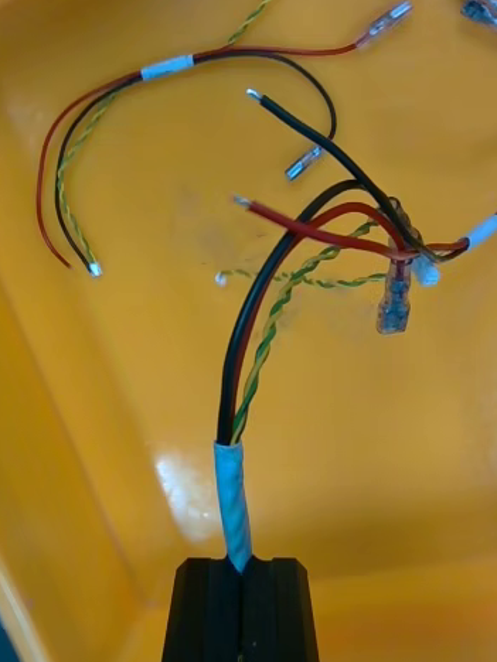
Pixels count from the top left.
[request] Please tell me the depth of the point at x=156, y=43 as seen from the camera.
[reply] The depth of the point at x=156, y=43 is 219 millimetres.
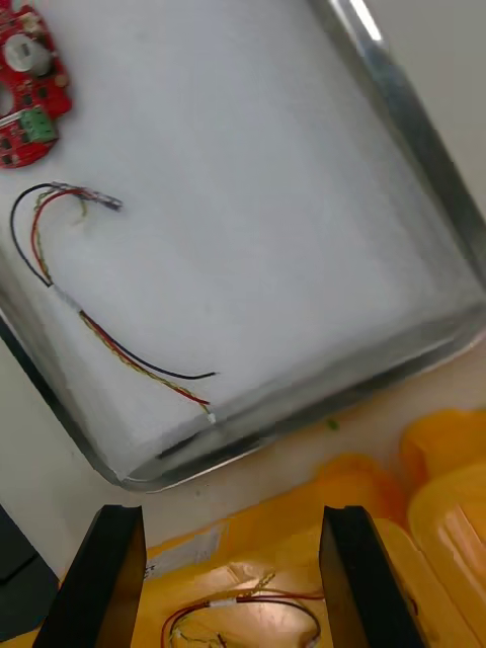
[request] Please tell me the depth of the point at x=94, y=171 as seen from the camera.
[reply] The depth of the point at x=94, y=171 is 235 millimetres.
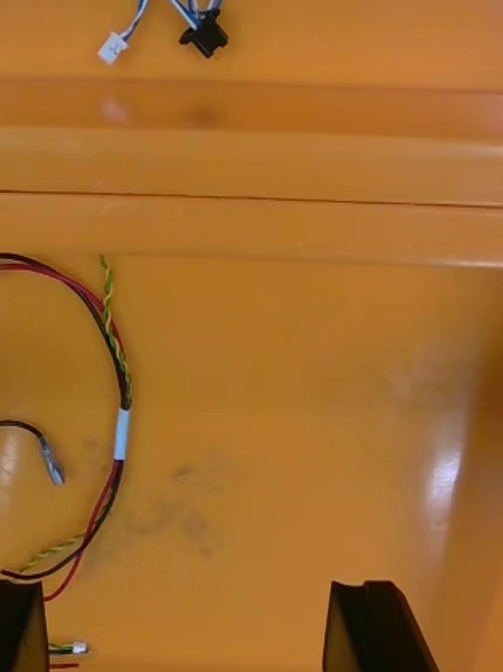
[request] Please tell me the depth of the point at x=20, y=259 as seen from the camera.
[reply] The depth of the point at x=20, y=259 is 213 millimetres.
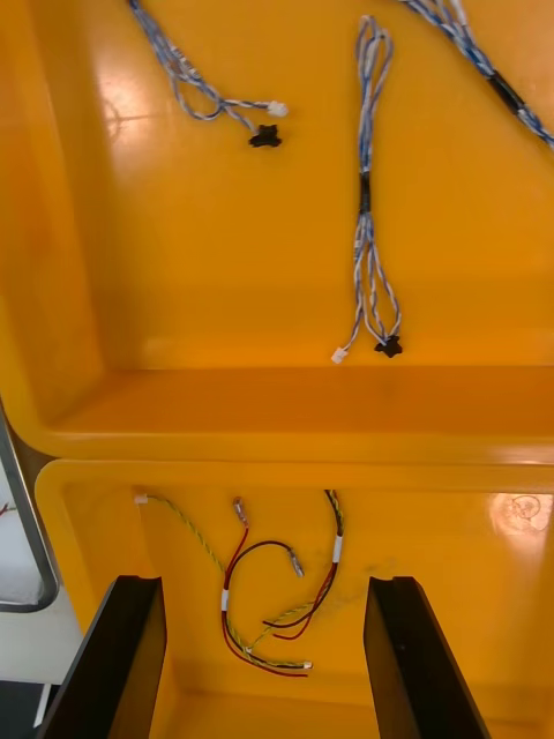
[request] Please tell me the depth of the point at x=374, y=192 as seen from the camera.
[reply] The depth of the point at x=374, y=192 is 218 millimetres.
